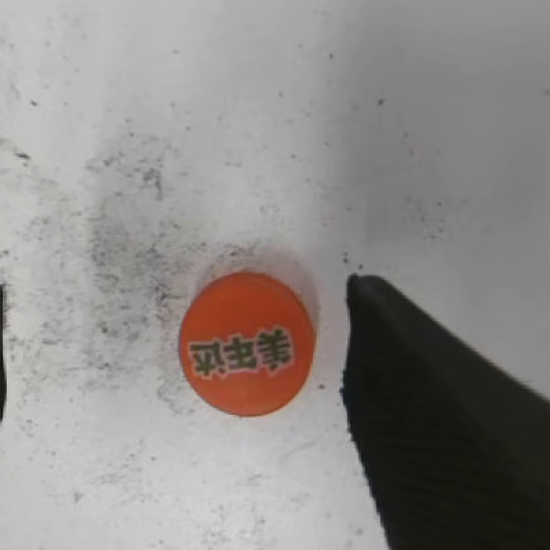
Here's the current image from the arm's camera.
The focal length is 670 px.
Q: what in-plane offset gets the end effector aligned with the cap at (x=247, y=345) in the wrist cam view
(in cm) Return JSON. Count right and up as positive.
A: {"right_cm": 1.5, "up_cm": -1.2}
Q: what's the forward distance to the cap at (x=247, y=345) from the fingertips along the approach axis
(in cm) Return JSON.
A: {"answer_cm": 1.3}
